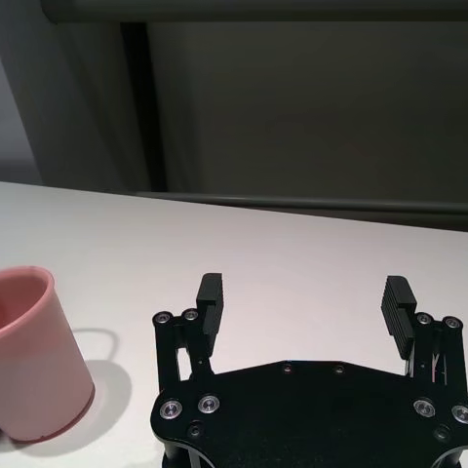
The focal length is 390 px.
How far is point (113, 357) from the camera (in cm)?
28.0
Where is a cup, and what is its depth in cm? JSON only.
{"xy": [18, 362], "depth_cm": 18.6}
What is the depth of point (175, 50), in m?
0.832
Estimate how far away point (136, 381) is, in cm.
26.1
